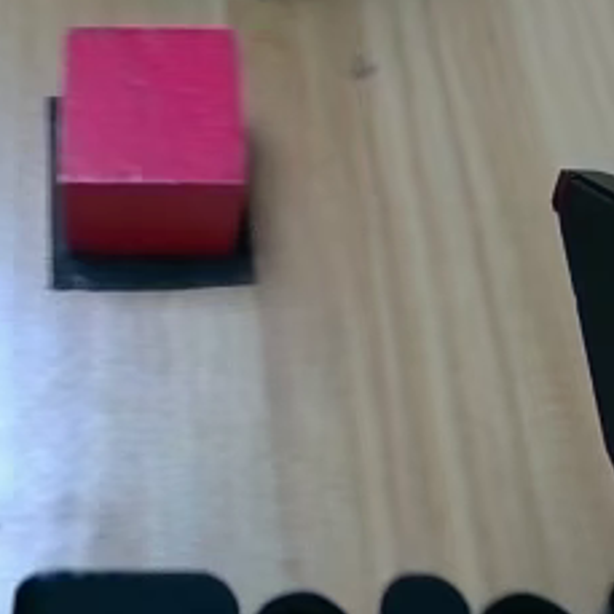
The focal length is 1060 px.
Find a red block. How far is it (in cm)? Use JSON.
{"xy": [151, 113], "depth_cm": 23.6}
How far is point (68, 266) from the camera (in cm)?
25.8
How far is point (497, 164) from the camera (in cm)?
26.8
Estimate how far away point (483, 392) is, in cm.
24.0
